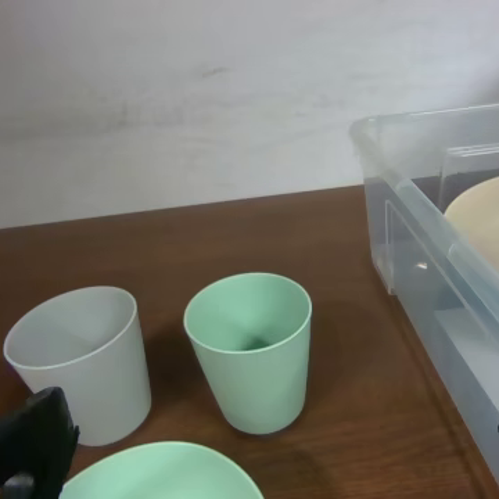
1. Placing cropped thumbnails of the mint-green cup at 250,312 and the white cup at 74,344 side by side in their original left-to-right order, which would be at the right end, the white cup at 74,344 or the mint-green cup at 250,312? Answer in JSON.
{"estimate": "the mint-green cup"}
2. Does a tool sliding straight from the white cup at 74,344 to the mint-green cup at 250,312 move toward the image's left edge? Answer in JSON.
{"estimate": "no"}
